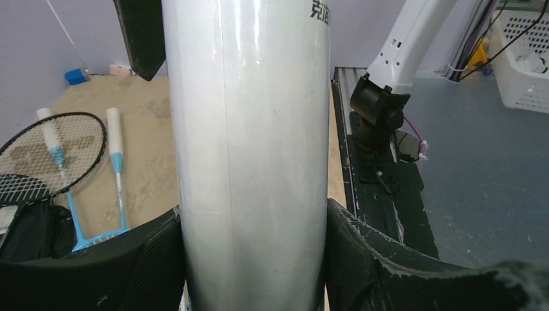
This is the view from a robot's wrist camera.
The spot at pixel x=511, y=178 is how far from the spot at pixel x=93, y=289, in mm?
approx 640 mm
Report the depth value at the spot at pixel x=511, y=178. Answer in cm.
Somewhere near 50.1 cm.
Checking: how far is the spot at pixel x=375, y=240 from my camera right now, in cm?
I'd say 9.3 cm.
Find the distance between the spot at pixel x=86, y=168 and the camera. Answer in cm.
Looks like 51.9 cm.
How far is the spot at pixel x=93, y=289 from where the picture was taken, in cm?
6.4 cm, roughly.
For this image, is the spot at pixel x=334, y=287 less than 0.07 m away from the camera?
nope
